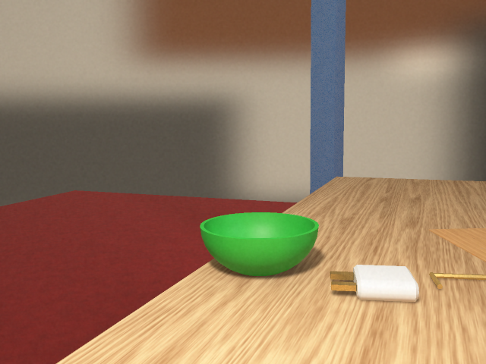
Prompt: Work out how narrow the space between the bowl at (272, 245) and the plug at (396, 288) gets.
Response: About 2.3 cm.

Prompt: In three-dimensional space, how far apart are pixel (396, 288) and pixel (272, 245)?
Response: About 8.6 cm.

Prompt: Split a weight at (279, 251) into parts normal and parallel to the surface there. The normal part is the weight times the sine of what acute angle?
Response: About 18 degrees.

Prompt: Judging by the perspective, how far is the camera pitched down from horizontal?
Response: About 8 degrees.

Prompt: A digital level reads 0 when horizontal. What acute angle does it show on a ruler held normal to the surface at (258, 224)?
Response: About 18 degrees.

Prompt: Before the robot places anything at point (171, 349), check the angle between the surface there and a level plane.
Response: About 0 degrees.

